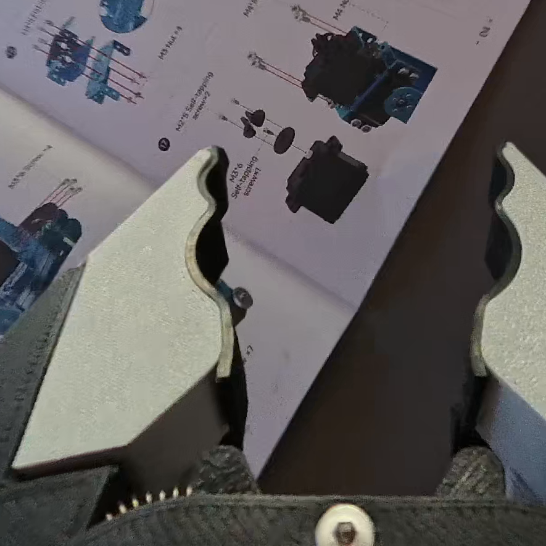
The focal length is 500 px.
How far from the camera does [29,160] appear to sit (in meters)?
0.210

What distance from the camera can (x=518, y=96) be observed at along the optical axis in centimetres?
14.7

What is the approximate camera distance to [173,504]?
61mm

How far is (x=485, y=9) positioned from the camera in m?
0.149

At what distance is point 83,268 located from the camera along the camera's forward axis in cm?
9.8

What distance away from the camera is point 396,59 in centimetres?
16.1
